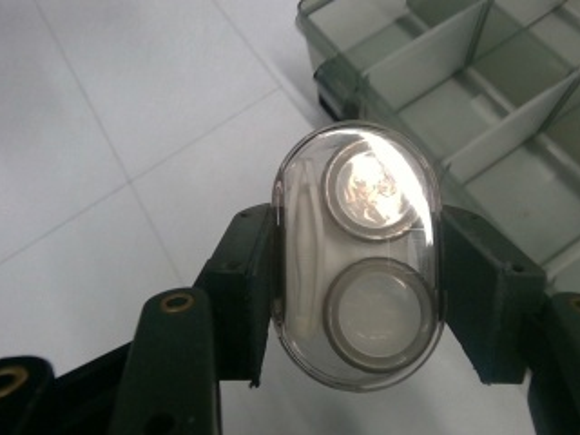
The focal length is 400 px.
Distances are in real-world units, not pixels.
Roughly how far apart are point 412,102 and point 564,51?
80mm

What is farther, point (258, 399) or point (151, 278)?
point (151, 278)

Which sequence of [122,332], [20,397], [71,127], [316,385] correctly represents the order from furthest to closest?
[71,127] → [122,332] → [316,385] → [20,397]

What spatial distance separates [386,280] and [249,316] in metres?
0.029

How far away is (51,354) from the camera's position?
0.601ft

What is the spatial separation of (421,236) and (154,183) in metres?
0.154

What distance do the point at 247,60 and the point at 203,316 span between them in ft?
0.610

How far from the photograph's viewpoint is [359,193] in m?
0.085

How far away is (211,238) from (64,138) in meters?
0.108

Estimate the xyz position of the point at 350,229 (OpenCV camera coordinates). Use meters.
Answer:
(0.013, 0.003, 0.083)

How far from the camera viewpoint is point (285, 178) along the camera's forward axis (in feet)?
0.293

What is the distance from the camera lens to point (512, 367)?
0.229 ft

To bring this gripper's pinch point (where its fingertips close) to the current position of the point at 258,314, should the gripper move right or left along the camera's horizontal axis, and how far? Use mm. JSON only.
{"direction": "left", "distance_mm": 23}

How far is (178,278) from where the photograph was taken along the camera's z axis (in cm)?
18.4

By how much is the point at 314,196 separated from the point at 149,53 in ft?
0.641

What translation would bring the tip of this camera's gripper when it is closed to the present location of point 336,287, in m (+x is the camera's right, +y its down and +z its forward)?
(-0.007, 0.008, -0.030)

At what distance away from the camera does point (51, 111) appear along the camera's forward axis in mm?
233

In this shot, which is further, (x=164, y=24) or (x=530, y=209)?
(x=164, y=24)

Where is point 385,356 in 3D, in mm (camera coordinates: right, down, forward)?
(19, 28, 78)

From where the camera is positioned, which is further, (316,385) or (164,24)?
(164,24)

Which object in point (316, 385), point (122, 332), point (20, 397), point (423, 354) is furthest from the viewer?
point (122, 332)

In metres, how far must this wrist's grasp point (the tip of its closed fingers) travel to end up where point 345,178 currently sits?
0.030

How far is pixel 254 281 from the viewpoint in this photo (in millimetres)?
72

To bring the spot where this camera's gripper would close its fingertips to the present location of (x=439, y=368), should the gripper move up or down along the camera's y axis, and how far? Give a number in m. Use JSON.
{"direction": "down", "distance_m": 0.053}

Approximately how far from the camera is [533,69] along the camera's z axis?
156 mm

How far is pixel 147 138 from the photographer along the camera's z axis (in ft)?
0.702

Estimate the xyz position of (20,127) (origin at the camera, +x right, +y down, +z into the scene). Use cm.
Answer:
(-15.2, -5.1, 23.3)
